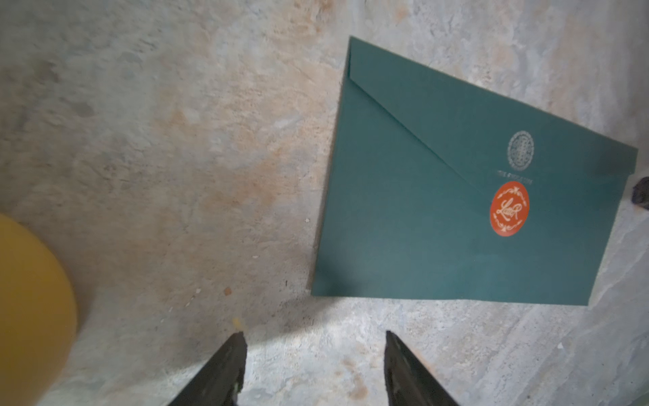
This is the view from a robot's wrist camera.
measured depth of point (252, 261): 0.101 m
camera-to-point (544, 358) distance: 0.170 m
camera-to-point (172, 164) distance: 0.087 m
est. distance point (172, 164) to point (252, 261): 0.048 m
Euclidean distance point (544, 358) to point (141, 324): 0.262 m
